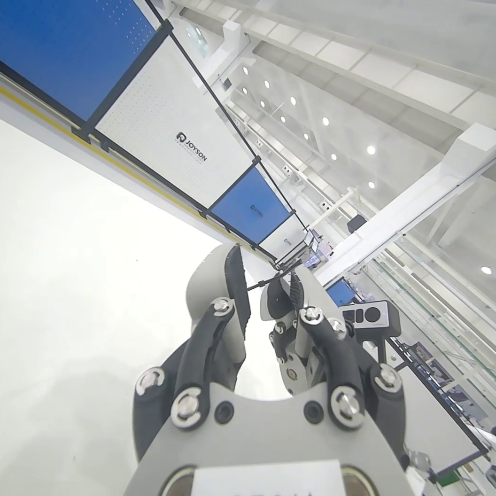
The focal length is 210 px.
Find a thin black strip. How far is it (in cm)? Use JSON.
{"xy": [165, 30], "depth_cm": 137.3}
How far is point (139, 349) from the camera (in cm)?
23.5
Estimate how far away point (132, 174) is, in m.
2.005
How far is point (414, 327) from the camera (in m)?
5.452
